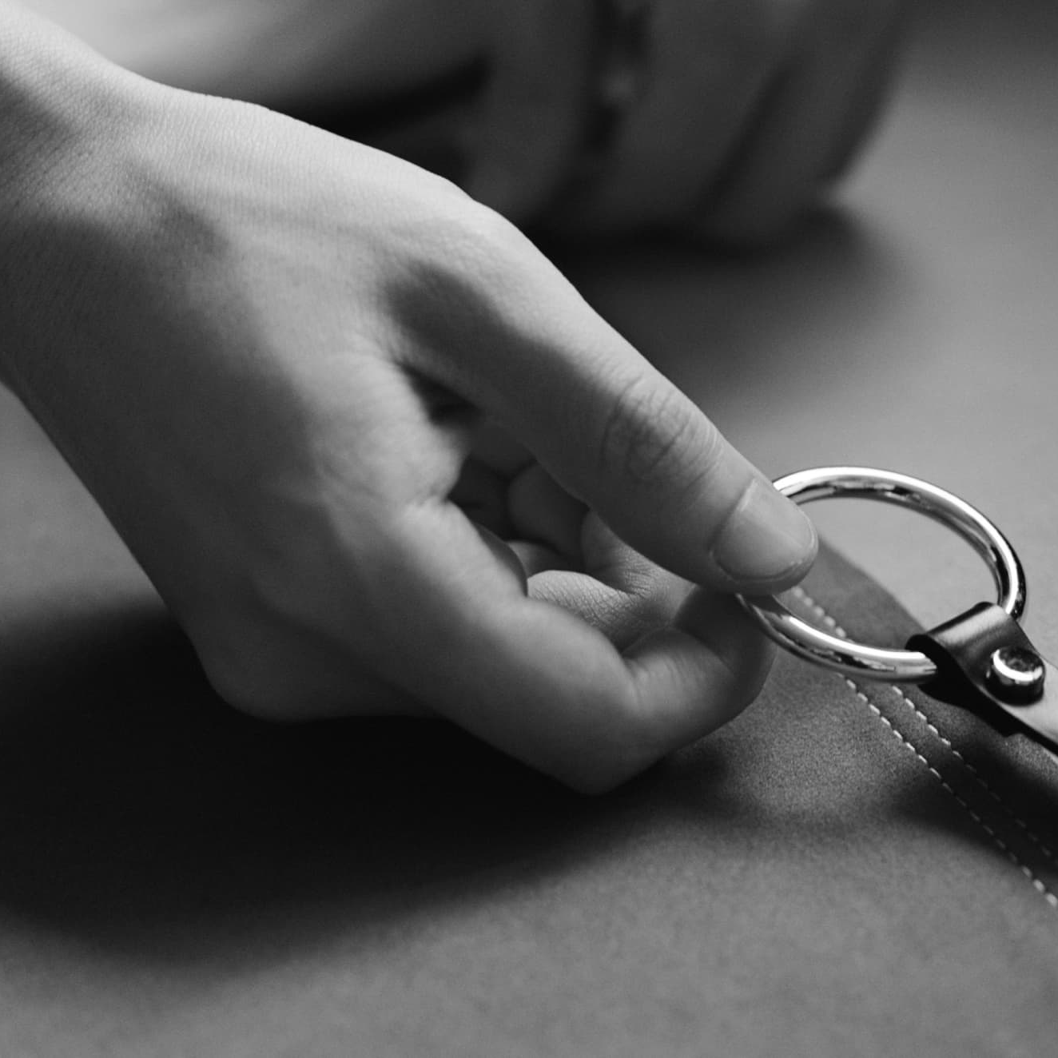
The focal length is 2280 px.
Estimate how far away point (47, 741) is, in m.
0.365
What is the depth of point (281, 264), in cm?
33.6
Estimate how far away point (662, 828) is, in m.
0.344
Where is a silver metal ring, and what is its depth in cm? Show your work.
Pixel: (908, 499)
Edge pixels: (773, 639), (981, 513)
Size in pixels = sqrt((981 - 773)^2 + (639 - 513)^2) = 243 px
Actual size ≈ 3.9 cm
Depth = focal length * actual size / size in pixels = 2280 * 3.9 / 243 = 36.6 cm
